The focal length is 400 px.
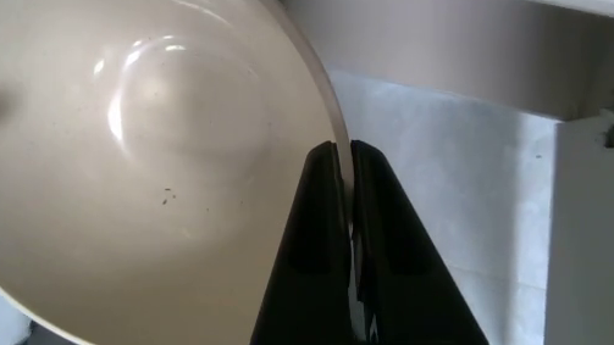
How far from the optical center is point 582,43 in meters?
0.483

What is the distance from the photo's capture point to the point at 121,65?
16.3 centimetres

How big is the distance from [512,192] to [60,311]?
0.639 metres

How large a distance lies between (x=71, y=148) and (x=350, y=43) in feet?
1.382

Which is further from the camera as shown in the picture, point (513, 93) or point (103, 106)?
point (513, 93)

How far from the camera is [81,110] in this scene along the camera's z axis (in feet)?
0.541

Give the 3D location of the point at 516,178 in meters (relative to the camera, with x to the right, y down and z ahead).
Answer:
(0.335, 0.009, 0.630)

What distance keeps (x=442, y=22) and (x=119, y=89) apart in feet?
1.484

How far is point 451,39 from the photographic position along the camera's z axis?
0.507 m

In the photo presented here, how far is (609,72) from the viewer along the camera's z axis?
1.411 feet

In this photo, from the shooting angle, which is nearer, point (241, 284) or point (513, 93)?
point (241, 284)

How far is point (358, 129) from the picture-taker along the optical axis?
2.155 feet

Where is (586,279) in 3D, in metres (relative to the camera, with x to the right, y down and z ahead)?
(0.307, 0.118, 0.434)

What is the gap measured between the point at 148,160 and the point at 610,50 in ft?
1.652

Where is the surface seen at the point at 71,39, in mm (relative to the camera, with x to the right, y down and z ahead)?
(-89, -50, 151)

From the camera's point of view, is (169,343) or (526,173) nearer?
(169,343)

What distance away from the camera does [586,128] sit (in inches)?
17.48

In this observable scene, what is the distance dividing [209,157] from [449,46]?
0.428m

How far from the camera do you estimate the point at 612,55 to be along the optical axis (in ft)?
1.415

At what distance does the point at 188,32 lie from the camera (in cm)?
15.7

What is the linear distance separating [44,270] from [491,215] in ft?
2.051
